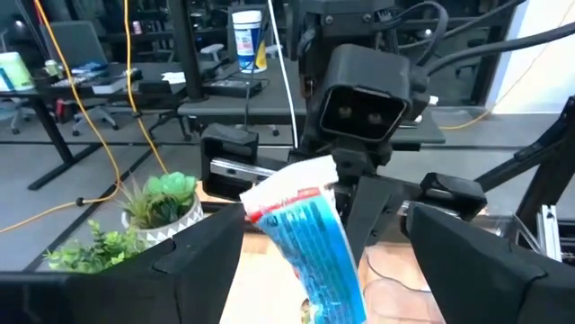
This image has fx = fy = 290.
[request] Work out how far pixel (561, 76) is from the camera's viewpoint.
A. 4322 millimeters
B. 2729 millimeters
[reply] B.
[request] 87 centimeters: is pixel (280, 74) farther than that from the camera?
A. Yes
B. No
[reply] A.
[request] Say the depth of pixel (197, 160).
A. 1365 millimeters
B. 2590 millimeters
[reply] B.
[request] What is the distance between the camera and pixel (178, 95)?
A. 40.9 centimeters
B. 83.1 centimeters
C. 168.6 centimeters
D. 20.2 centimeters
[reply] C.
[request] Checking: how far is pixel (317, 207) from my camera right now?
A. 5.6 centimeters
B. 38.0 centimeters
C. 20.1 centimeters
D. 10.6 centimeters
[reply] D.
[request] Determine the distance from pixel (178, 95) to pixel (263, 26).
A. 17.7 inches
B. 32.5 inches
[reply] B.
